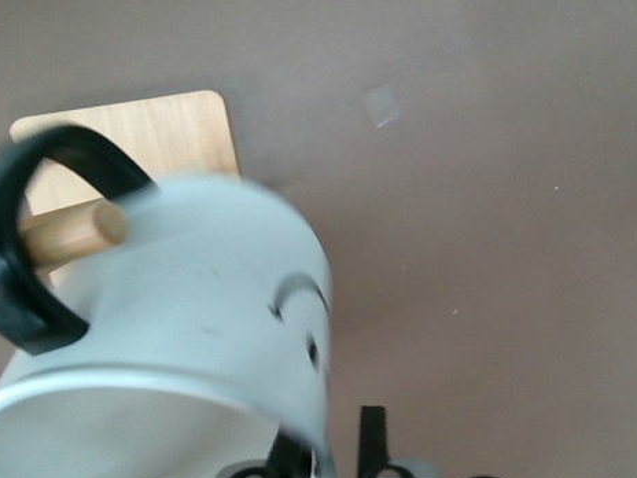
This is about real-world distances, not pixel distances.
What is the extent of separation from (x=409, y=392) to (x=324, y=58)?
0.993 feet

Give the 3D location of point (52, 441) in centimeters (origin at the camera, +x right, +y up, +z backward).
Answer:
(-8.0, -6.1, -16.9)

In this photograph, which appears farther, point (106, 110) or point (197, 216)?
point (106, 110)

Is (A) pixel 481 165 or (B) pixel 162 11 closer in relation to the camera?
(B) pixel 162 11

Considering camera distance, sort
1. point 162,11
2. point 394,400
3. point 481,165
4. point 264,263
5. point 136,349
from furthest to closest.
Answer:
point 394,400 → point 481,165 → point 162,11 → point 264,263 → point 136,349

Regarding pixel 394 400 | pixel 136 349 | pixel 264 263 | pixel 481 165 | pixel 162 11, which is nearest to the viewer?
pixel 136 349

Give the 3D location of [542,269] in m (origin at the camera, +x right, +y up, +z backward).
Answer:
(0.206, -0.028, -0.471)

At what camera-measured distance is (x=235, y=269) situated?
16.2 cm

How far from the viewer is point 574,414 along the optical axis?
19.55 inches

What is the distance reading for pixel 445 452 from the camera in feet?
1.627

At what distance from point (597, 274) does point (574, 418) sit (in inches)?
5.71

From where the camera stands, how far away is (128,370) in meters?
0.128

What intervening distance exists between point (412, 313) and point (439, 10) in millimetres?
260

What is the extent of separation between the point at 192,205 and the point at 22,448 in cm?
8.6

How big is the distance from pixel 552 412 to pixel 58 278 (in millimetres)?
477

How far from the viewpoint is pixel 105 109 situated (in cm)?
42.6

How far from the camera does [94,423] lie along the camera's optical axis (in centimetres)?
17.7

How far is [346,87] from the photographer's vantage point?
43.8 centimetres

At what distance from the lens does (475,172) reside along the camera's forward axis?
45.4 cm

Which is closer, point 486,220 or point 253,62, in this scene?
point 253,62

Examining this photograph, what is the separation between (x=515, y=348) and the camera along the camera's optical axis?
482mm

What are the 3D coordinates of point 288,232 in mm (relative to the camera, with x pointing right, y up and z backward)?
(-10, 2, -188)

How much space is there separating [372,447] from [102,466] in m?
0.094
